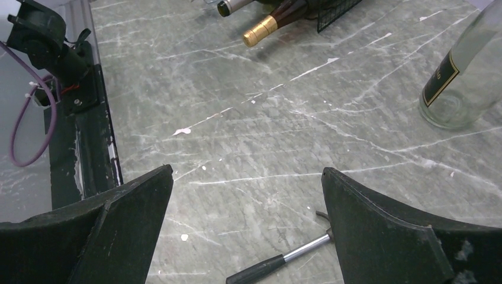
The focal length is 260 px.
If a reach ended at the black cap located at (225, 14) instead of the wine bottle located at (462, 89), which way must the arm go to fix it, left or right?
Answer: right
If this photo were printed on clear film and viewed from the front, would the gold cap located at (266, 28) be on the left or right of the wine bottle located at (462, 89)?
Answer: left
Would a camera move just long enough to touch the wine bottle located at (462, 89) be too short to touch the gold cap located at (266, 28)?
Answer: yes
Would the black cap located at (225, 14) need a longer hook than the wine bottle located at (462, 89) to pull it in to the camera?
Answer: yes
